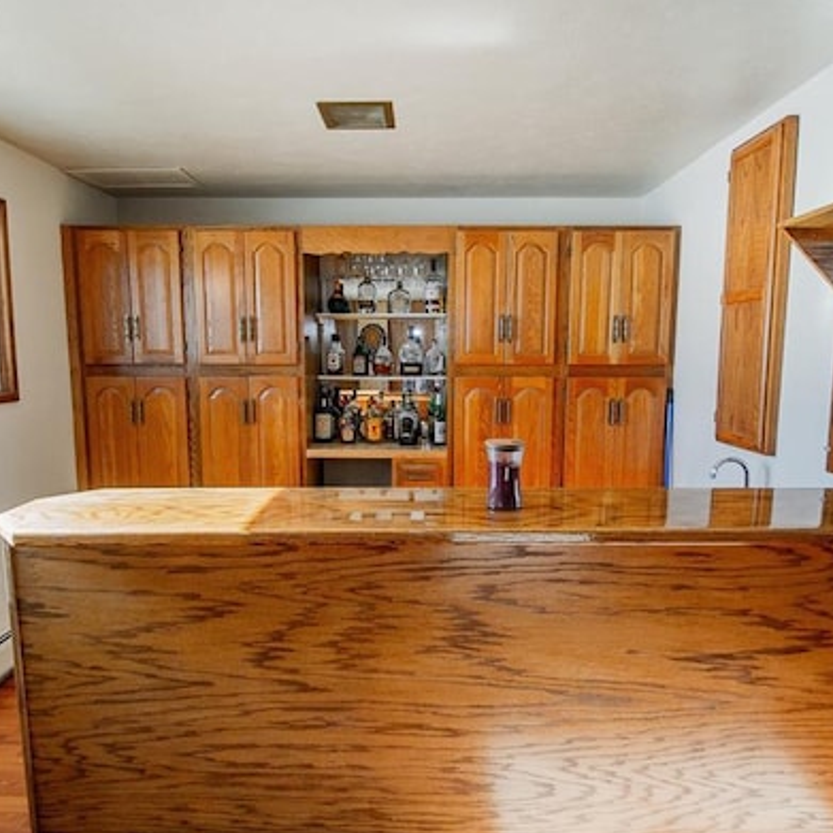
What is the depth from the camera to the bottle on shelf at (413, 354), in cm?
399.4
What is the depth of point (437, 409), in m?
3.933
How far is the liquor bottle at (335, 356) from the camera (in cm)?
399.4
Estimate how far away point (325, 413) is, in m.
3.884
